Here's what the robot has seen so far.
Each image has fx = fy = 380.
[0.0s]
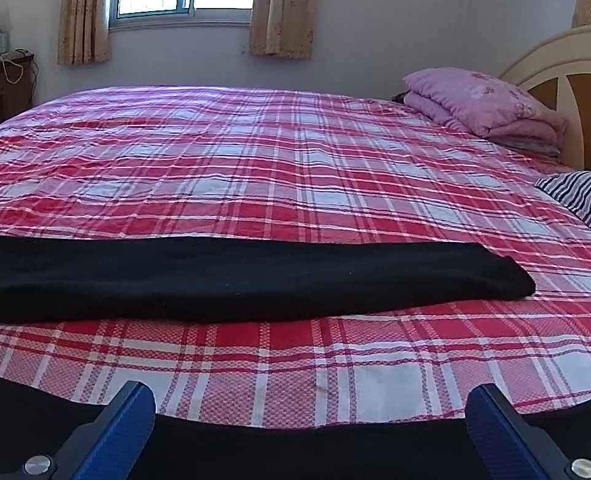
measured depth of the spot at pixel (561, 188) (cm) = 66
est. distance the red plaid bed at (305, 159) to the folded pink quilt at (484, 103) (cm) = 72
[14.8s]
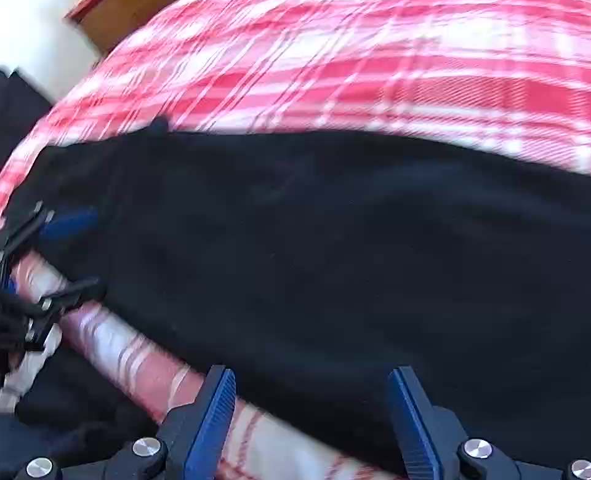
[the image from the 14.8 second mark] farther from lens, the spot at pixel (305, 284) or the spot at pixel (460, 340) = spot at pixel (305, 284)
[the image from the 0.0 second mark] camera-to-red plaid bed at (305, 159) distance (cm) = 65
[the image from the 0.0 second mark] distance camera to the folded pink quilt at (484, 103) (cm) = 100
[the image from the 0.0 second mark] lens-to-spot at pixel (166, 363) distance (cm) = 24
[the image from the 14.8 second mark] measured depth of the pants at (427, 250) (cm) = 15
